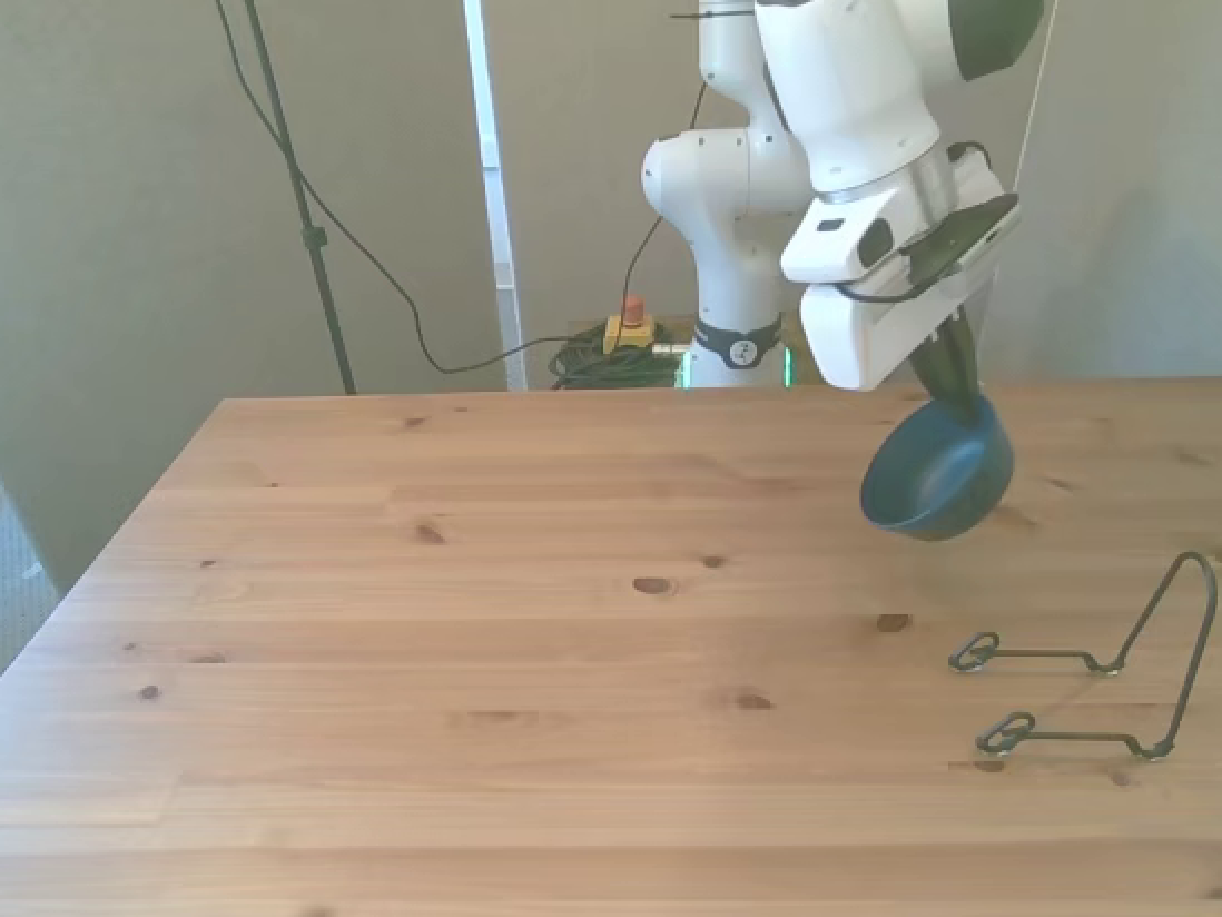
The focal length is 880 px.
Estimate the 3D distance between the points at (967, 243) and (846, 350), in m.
0.14
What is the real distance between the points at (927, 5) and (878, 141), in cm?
10.7
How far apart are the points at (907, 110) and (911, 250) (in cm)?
9.1
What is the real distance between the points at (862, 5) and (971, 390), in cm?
29.5
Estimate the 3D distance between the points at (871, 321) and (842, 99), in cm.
14.4
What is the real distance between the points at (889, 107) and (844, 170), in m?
0.04
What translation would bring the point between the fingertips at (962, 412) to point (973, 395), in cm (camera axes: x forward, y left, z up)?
-1.3, -0.3, 1.3
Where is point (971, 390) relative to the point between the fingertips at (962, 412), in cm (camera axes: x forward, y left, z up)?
-1.6, 0.0, 1.6
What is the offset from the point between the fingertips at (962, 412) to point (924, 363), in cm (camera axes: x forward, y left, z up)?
-3.5, 4.2, 3.5
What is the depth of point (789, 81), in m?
0.55
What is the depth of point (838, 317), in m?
0.57
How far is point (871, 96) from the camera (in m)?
0.53
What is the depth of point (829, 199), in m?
0.58
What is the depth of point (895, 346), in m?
0.61
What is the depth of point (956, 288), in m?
0.63
